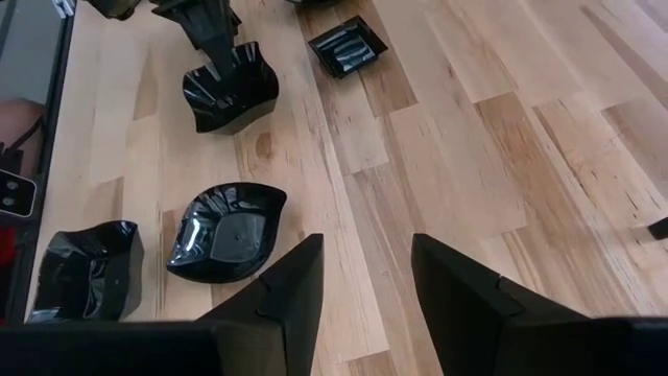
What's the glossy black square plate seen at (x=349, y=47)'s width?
6.0 centimeters.
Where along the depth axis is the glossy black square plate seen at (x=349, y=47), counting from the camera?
34.4 centimeters.
